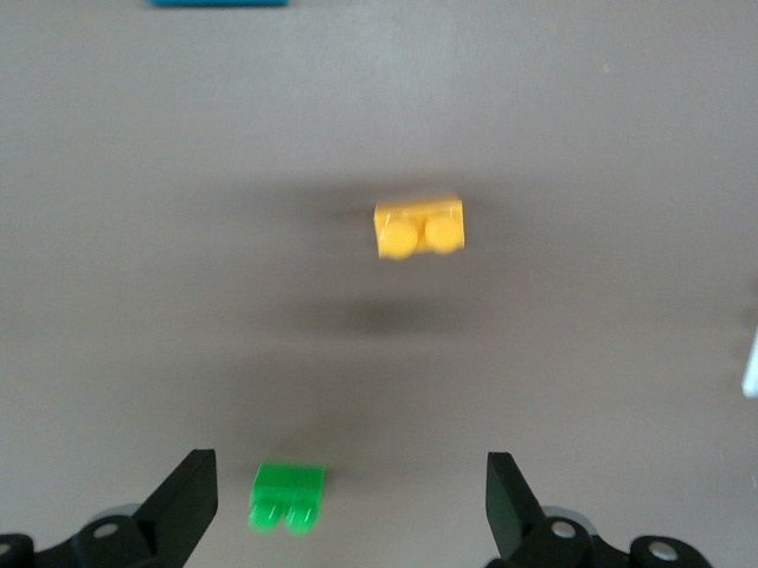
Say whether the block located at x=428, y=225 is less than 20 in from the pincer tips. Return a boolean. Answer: True
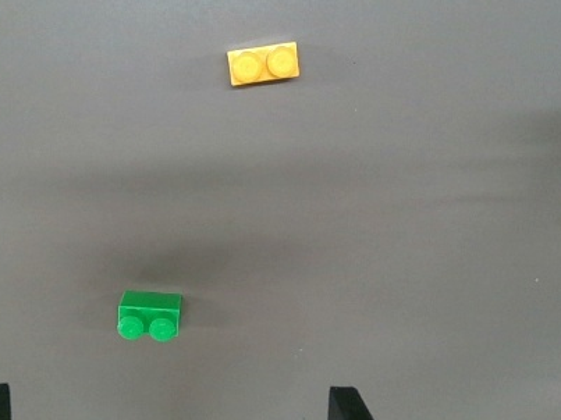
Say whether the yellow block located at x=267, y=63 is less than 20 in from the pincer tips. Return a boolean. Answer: True
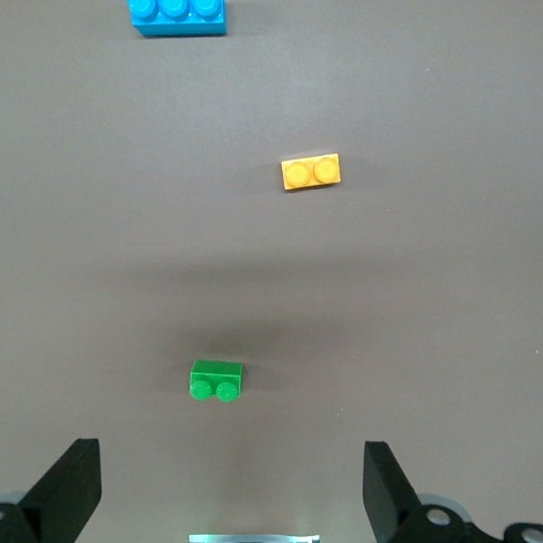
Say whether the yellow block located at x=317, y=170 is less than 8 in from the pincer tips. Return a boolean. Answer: False
